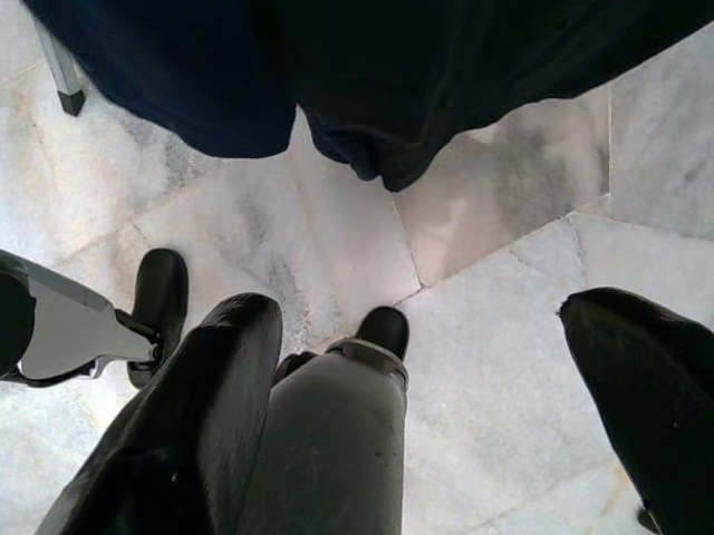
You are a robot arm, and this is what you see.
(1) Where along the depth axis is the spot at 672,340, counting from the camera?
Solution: around 2.8 inches
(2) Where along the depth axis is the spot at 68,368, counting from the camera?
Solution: around 15.8 inches
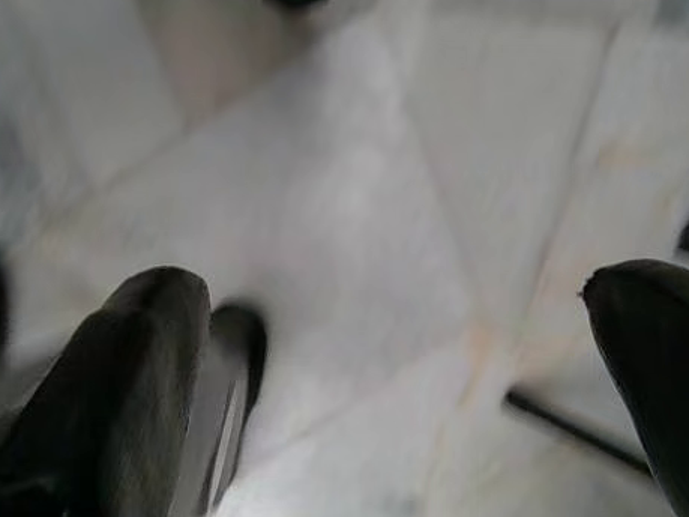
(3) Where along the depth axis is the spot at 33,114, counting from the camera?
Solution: around 22.9 inches
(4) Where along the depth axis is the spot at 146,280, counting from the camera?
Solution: around 3.5 inches
